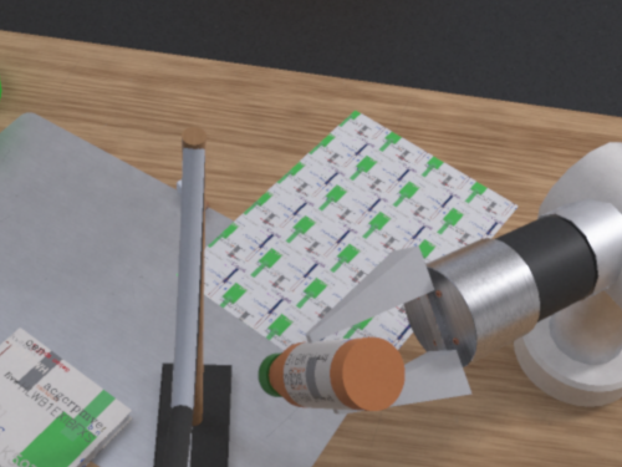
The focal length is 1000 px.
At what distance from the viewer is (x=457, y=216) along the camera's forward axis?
3.381ft

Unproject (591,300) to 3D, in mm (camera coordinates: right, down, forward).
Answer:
(233, 56, 832)

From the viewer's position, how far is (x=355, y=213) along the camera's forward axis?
1.02 metres

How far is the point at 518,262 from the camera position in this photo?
674 mm

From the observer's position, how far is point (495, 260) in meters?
0.67

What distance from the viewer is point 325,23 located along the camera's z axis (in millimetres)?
2660

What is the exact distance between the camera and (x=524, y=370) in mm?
915

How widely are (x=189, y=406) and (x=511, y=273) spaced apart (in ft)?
0.77

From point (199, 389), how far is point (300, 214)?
0.27 m

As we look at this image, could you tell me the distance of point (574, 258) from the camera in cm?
69.7

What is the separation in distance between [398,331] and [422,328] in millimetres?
239

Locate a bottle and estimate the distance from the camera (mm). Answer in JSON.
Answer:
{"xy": [336, 374], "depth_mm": 571}

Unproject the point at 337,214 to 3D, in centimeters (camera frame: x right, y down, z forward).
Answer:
(2.7, -1.9, 101.7)

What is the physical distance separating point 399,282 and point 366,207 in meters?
0.38

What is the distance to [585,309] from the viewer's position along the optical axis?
84.4 cm
